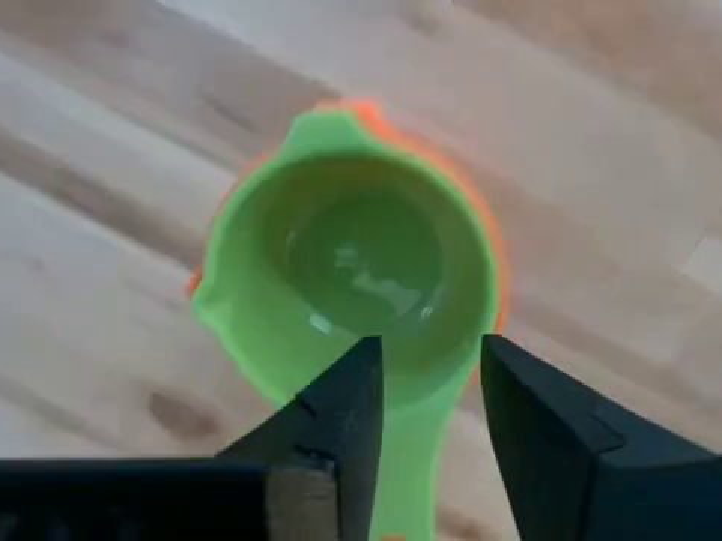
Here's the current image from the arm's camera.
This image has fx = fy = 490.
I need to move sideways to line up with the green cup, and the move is 2.9 centimetres to the left.
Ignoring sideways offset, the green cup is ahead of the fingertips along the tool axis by 7.5 centimetres.
